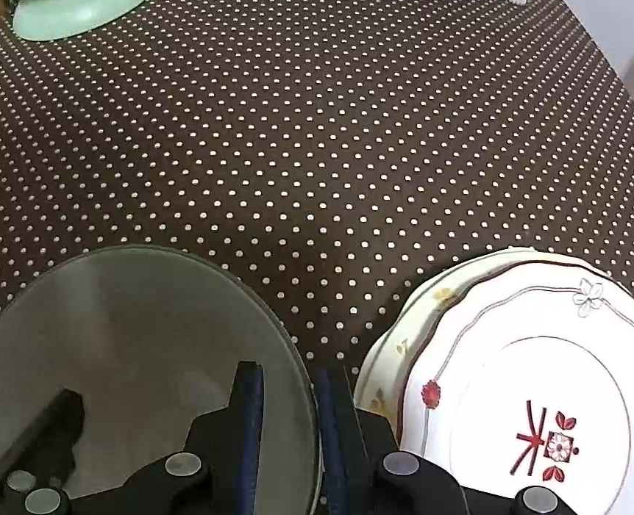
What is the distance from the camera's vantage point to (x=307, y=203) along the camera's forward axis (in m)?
0.280

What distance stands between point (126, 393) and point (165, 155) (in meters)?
0.195

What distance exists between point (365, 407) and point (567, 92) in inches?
14.01

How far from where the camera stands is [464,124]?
12.84 inches

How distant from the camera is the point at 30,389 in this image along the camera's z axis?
0.131 meters

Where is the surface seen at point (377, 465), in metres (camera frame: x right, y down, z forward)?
(0.012, 0.039, 0.079)

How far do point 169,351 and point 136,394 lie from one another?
0.020 m

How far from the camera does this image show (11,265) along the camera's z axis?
0.246 m

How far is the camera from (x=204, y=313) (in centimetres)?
14.0

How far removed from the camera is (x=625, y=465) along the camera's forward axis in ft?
0.607

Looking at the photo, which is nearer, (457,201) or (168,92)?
(457,201)

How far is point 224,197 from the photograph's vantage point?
278 mm

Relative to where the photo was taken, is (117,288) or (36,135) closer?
(117,288)

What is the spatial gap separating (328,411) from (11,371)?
0.376ft

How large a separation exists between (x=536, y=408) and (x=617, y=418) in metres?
0.055

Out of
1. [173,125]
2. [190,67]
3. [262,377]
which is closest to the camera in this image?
[262,377]

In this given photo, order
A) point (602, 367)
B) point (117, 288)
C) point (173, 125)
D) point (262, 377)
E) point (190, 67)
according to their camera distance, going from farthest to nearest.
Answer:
point (190, 67), point (173, 125), point (602, 367), point (117, 288), point (262, 377)

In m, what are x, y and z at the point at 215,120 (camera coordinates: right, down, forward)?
(-0.072, -0.099, 0.309)

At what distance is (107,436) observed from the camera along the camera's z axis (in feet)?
0.445

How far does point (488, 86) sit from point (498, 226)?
0.475 feet

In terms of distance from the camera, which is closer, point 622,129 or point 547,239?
point 547,239

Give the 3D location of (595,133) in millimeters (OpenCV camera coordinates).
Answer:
(251, -111, 340)

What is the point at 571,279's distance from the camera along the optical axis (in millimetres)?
209
